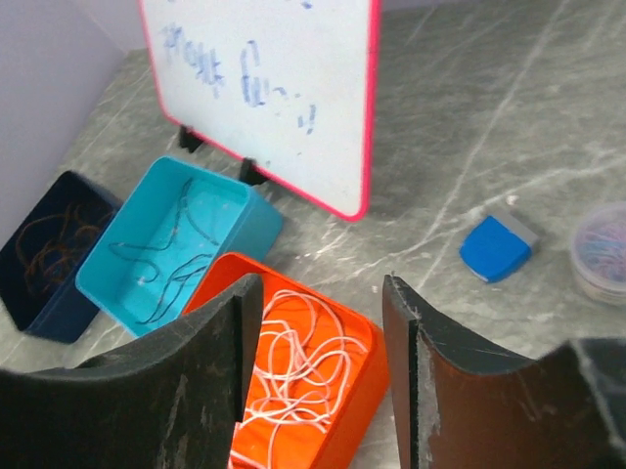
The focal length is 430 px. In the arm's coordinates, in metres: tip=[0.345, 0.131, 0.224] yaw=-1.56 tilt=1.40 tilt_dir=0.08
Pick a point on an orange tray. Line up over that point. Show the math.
Orange tray: at (363, 386)
Spot straight below the gripper: (449, 385)
Error right in the picture ≈ -0.053 m
Error up in the picture ≈ -0.003 m
Picture right, in the arm's axes = (cos(yaw), sin(yaw)) = (cos(-1.56), sin(-1.56)) = (0.011, -1.000)
Picture up, in the arm's axes = (-sin(yaw), cos(yaw)) = (1.000, 0.011)
Move = error right × picture right + error up × picture up = -0.053 × (0.011, -1.000) + (-0.003) × (1.000, 0.011) = (-0.004, 0.053) m
Goal = tip + move = (0.345, 0.131) + (-0.004, 0.053) = (0.341, 0.184) m
Distance to move = √((-0.004)² + 0.053²) = 0.053 m
Lined up to begin with (within 0.02 m)? 0.053 ≥ 0.02, so no
